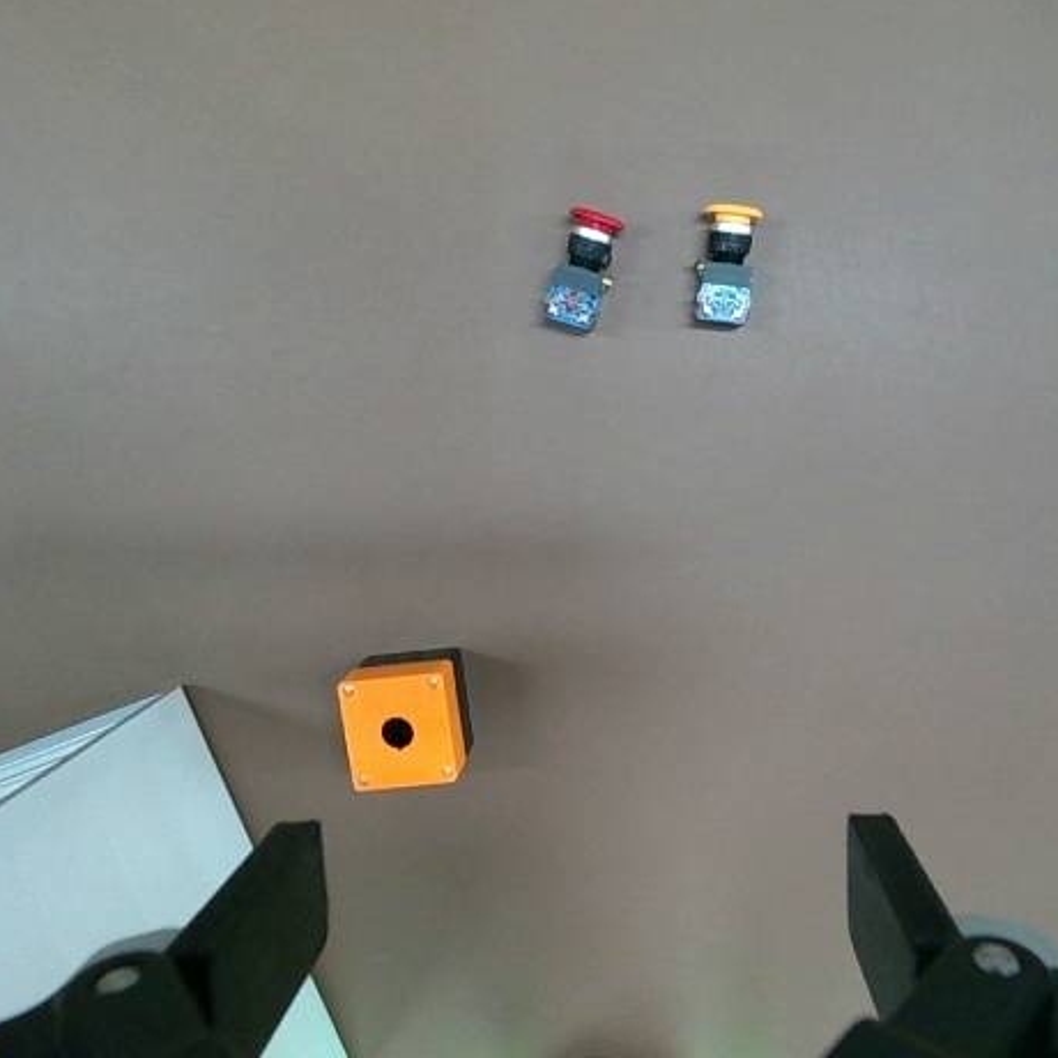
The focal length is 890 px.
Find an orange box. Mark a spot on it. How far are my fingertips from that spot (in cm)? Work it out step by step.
Where the fingertips would meet: at (586, 833), depth ≈ 16.4 cm
Orange box: at (405, 714), depth ≈ 59.9 cm
Ahead = object depth − fingertip depth = 59.9 − 16.4 = 43.5 cm
Right of the fingertips ≈ -15.0 cm
Down from the fingertips ≈ 7.8 cm
Distance = √(ahead² + right² + down²) = √(43.5² + (-15.0)² + 7.8²) = 46.7 cm
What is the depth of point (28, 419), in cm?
63.3
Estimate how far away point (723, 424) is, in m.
0.634
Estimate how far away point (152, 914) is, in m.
0.540
